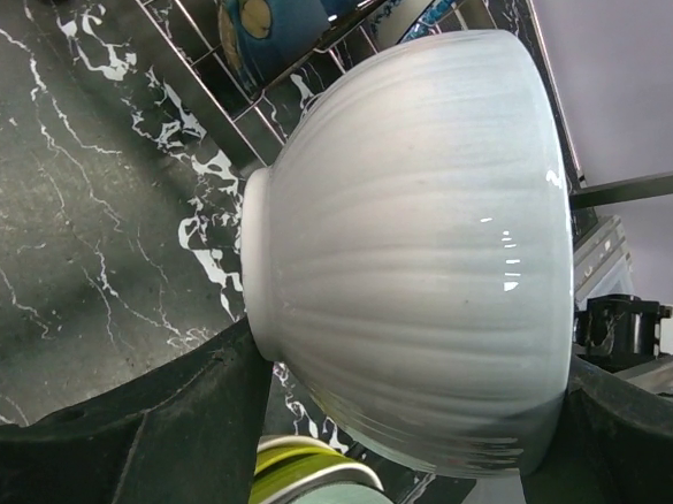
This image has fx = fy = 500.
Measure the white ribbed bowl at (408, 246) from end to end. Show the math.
True size: about 9.0 cm
Endpoints: (399, 47), (415, 467)
Apparent size = sqrt((415 - 399)^2 + (467 - 47)^2) = 420 px
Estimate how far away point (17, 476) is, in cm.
4.8
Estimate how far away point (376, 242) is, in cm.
9.1
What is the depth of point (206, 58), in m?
0.341
